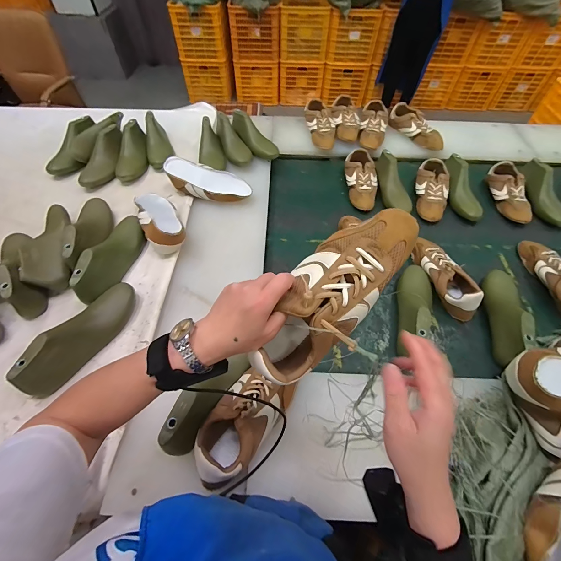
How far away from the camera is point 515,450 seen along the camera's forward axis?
1.613 ft

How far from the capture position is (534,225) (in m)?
0.931

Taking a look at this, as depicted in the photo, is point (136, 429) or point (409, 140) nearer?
point (136, 429)

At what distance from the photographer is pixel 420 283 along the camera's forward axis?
0.733 m

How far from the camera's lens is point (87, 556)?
184 millimetres

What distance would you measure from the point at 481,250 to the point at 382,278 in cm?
71.5

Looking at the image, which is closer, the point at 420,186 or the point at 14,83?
the point at 420,186

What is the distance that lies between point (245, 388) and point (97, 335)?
0.349 m

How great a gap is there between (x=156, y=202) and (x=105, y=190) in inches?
9.59

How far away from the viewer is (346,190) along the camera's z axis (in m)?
1.016

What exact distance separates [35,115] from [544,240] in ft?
6.248

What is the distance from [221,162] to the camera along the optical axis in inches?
40.18

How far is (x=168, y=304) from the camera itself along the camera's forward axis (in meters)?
0.693

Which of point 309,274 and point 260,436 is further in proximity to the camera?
point 260,436

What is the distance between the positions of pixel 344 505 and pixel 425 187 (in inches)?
36.11

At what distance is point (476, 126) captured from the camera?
1241 millimetres

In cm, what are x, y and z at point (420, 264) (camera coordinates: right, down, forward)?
(39.0, -4.4, 79.2)

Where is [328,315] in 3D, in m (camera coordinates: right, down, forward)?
(0.055, 0.040, 0.324)

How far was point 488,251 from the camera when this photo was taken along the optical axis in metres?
0.850

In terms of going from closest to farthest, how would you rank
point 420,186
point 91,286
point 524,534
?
point 524,534
point 91,286
point 420,186

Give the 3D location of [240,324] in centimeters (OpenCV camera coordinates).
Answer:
(-4.3, 4.7, 30.3)

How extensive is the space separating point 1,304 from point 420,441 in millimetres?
914

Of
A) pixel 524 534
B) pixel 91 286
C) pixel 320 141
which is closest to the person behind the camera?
pixel 524 534
